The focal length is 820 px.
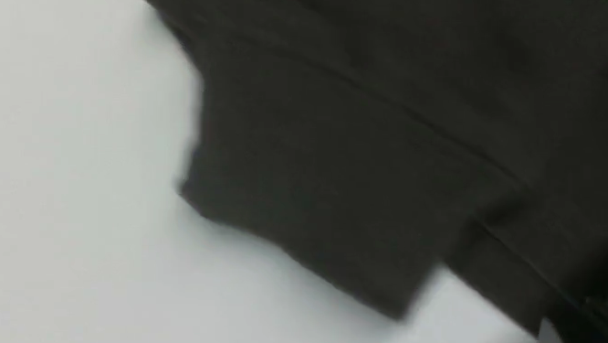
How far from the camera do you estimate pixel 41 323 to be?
0.278 m

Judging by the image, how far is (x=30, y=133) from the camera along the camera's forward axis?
0.896 feet

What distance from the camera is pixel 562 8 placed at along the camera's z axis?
8.71 inches

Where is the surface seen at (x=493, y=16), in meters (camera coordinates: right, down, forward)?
(0.052, -0.042, 0.227)

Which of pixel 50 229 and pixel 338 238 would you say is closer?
pixel 338 238

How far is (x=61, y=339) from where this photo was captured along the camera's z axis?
0.277 meters

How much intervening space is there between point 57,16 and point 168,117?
0.162ft

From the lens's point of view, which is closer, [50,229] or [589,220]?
[589,220]

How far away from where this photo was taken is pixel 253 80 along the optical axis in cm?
24.1

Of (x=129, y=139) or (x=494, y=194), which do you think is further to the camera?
(x=129, y=139)

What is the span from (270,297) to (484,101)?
0.304 ft

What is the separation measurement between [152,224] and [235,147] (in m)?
0.046

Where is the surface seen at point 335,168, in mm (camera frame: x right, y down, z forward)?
(9, -1, 235)

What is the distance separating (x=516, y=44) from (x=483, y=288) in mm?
73

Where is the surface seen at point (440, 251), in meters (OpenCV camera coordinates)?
(0.038, 0.022, 0.231)

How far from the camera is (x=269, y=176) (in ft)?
0.785

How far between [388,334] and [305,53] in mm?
92

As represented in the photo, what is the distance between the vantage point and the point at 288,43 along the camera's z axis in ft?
0.785

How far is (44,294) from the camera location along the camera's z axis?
277 millimetres

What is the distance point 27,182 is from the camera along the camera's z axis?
275 mm
